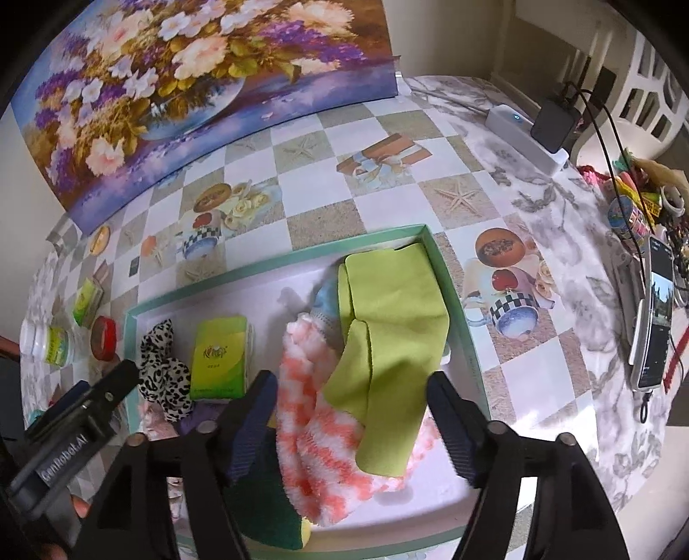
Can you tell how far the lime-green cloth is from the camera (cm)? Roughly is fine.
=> I'd say 17 cm.
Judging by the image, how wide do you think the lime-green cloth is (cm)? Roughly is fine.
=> About 5 cm across.
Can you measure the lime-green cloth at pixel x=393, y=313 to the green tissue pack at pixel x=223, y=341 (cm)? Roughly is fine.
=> It's about 12 cm.
